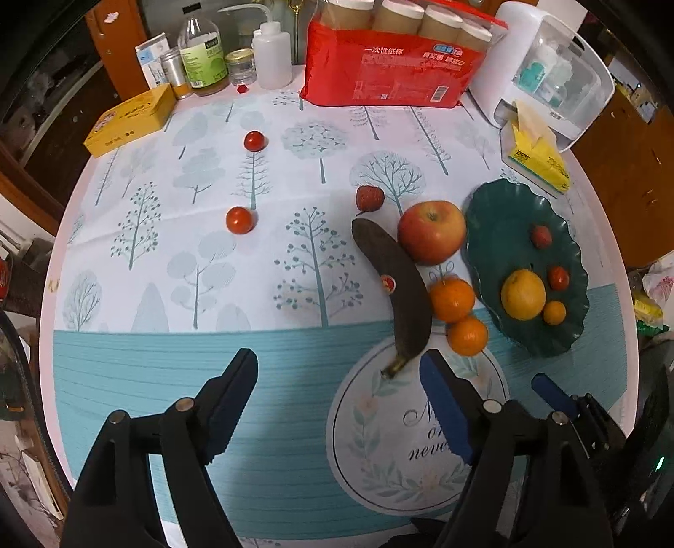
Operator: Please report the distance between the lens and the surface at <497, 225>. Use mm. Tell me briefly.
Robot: From the lens, the surface at <497, 225> is about 283 mm away.
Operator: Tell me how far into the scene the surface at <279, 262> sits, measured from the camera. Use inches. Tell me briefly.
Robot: The surface at <279, 262> sits 9.9 in from the camera.
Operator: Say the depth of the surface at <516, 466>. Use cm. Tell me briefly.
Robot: Along the camera's viewing axis, the surface at <516, 466> is 20.0 cm out.
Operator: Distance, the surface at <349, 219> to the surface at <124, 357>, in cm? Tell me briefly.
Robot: The 3D distance between the surface at <349, 219> and the surface at <124, 357> comes to 29.8 cm.
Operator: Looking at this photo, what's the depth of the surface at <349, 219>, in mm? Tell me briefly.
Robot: The distance between the lens and the surface at <349, 219> is 273 mm.
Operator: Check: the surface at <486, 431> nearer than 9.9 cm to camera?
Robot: Yes
